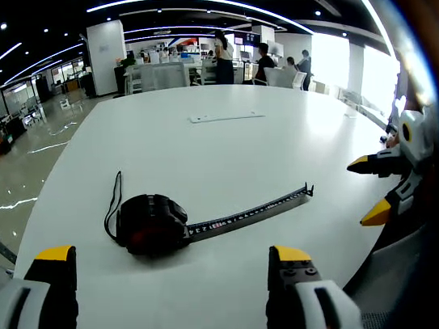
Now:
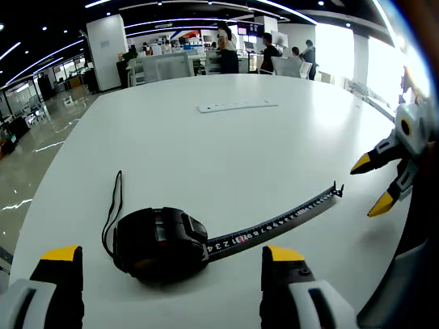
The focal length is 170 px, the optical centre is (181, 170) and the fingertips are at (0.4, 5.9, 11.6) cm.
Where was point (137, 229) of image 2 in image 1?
[135, 209]
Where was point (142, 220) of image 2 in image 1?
[139, 203]
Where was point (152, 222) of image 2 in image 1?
[146, 204]
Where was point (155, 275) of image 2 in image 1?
[147, 249]
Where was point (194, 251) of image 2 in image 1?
[176, 228]
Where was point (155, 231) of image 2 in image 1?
[149, 209]
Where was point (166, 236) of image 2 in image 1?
[155, 213]
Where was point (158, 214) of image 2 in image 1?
[151, 199]
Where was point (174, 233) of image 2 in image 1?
[162, 211]
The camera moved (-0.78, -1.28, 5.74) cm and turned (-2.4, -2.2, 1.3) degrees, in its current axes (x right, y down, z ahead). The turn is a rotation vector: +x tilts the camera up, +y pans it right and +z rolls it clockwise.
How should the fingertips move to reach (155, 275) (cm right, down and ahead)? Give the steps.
In image 1: (147, 249)
Lens distortion: too large to triangulate
Depth ~ 15.4 cm
Right of the camera ~ -2.7 cm
Down from the camera ~ 11.2 cm
Offset = (right, down, depth) - fingertips = (-2.7, 11.2, 15.4) - (0.4, 5.9, 11.6) = (-3.1, 5.3, 3.8) cm
Between the fingers? no
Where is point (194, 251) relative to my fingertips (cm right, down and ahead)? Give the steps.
In image 1: (176, 228)
Lens distortion: too large to triangulate
Depth ~ 14.1 cm
Right of the camera ~ 1.2 cm
Down from the camera ~ 7.4 cm
Offset = (right, down, depth) - fingertips = (1.2, 7.4, 14.1) - (0.4, 5.9, 11.6) = (0.8, 1.5, 2.5) cm
Between the fingers? no
